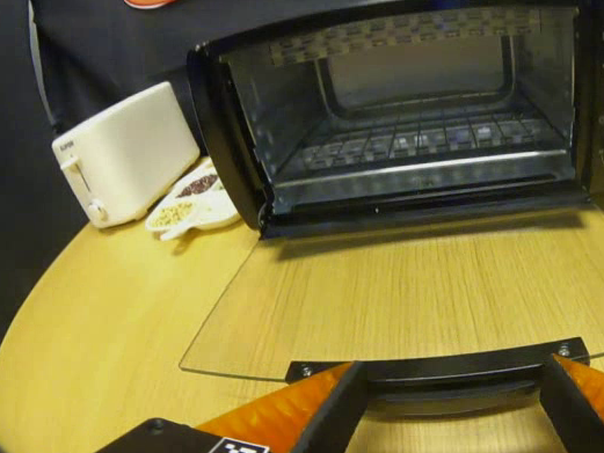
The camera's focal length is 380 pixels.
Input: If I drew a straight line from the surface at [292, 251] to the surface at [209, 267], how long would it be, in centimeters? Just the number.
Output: 8.3
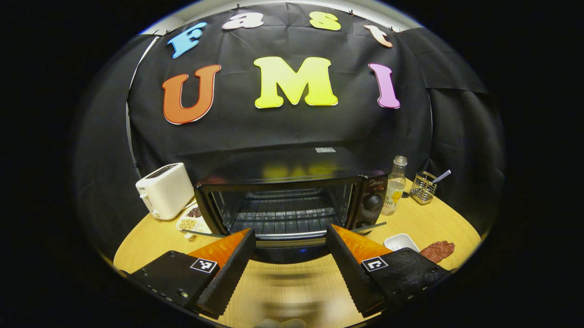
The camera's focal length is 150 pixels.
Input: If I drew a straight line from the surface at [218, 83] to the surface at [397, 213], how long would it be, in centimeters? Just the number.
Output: 78.9
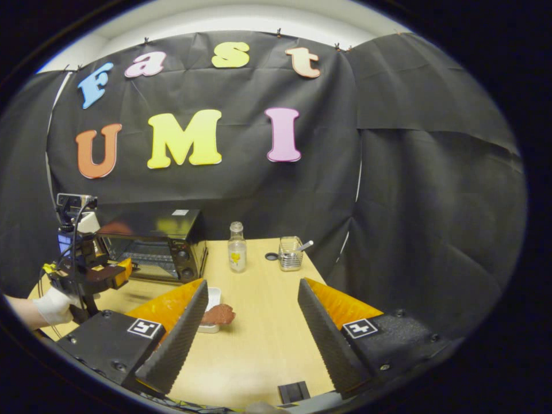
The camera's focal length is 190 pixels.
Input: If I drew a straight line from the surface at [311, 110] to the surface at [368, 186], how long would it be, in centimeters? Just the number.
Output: 50.7
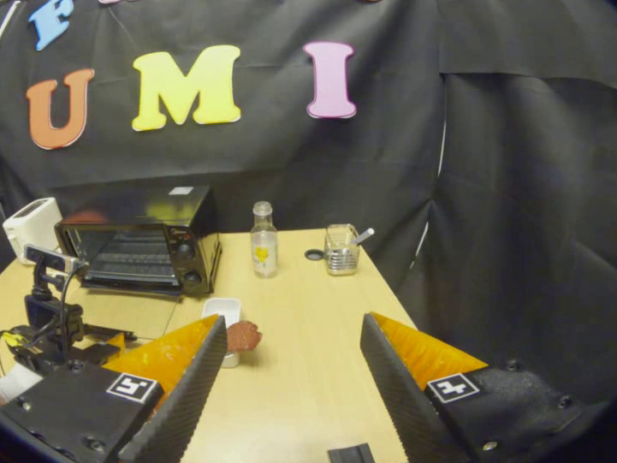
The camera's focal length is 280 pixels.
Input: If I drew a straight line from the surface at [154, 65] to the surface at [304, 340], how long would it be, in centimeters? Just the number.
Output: 94.6
